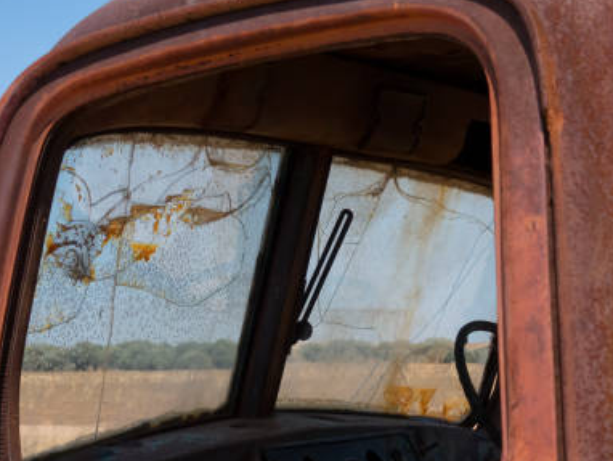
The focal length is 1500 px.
Guess how far the point at <109, 410> is from the lens. -> approx. 2.17 meters
The windshield wiper located at <321, 275> — depth? -> approx. 2.48 meters
So how far away from us is the point at <321, 379> in this picture? -> approx. 2.57 meters
Nearer to camera: the point at <209, 285>, or the point at <600, 416>? -> the point at <600, 416>
Distance from the windshield wiper located at <321, 275> to the point at <109, 410>? -> approx. 0.50 meters
How far off is the point at <209, 285> from the point at <600, 416>? -> approx. 0.86 meters
